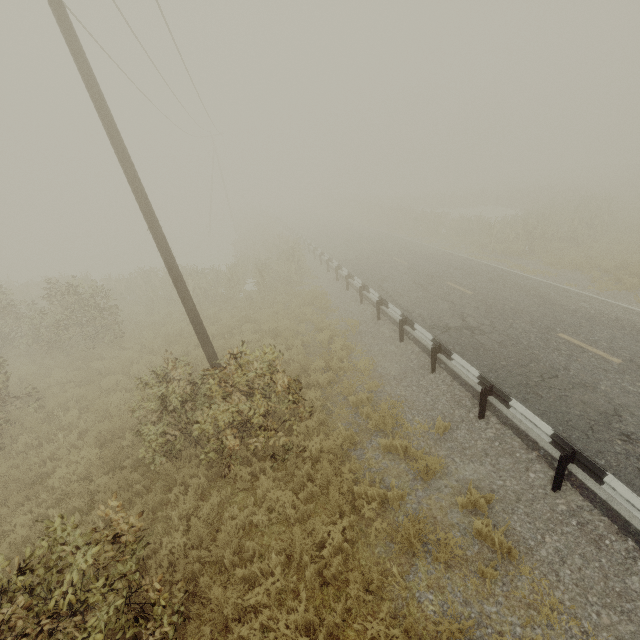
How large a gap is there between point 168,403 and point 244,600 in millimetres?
3884

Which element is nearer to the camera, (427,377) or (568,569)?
(568,569)

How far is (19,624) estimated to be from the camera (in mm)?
3316

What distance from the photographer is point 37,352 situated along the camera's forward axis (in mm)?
14281

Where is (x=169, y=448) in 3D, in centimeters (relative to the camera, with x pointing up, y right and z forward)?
(-291, -341, 725)

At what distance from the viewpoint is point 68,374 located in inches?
460

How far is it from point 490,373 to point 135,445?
933 cm

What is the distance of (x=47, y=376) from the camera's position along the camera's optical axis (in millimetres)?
12141

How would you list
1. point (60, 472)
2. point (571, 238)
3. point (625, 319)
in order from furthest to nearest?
1. point (571, 238)
2. point (625, 319)
3. point (60, 472)

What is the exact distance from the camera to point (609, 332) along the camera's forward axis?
952 cm

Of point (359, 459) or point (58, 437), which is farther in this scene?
point (58, 437)

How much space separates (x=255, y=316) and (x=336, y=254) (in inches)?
429

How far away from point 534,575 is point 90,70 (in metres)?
11.0

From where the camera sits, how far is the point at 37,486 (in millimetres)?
6945

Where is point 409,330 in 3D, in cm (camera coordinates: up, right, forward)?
(-38, 321, 1146)

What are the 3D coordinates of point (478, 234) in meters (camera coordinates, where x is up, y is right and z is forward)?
(6.29, 11.66, 23.55)

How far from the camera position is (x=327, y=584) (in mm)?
4977

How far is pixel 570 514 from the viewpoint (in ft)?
17.3

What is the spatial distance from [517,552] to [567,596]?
2.38 ft

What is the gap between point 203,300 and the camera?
57.5ft

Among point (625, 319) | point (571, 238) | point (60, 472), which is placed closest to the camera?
point (60, 472)

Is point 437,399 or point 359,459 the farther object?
point 437,399
